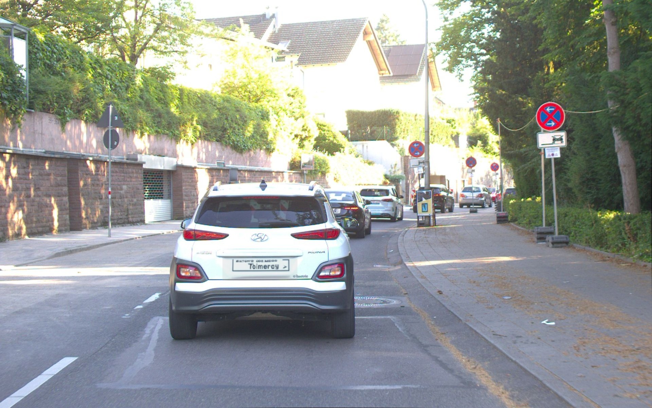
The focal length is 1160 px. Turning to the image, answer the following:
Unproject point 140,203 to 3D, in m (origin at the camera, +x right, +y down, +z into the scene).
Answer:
(-6.66, 0.14, 42.15)

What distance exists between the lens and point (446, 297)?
14995 mm

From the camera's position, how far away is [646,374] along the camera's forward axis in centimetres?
868

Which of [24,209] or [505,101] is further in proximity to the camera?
[505,101]

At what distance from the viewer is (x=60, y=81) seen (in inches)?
1382

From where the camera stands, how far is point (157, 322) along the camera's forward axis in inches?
515

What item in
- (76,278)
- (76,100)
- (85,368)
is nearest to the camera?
(85,368)

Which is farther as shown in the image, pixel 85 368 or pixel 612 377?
pixel 85 368

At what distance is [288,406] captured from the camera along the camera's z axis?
8.10 meters

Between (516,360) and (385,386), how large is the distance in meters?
1.41

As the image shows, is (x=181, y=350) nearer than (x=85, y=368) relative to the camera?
No

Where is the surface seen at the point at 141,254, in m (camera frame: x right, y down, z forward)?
(-3.99, 1.20, 25.50)

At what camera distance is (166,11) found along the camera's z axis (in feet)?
163

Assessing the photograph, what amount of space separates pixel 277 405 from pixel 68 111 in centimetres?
2972

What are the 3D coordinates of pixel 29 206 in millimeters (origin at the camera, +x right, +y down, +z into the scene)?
(-7847, 177, 31053)

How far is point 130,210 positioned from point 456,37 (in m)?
21.9

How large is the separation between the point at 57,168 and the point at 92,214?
3.49 metres

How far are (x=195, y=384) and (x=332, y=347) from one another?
210cm

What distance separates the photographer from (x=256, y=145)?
6163 centimetres

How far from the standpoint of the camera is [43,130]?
34378 mm

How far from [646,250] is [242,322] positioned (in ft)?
33.5

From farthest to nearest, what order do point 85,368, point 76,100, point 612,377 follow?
point 76,100
point 85,368
point 612,377

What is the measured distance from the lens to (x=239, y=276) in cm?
1048
